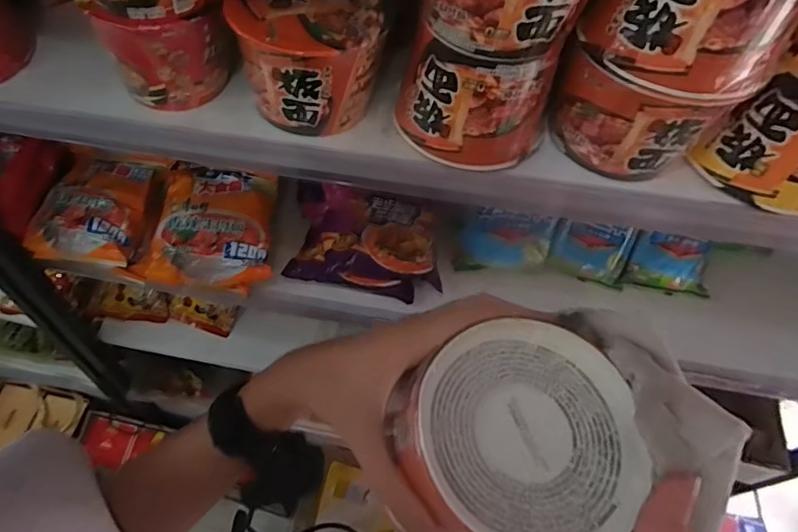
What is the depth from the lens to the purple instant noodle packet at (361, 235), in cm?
72.9
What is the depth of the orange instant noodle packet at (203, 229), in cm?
73.3
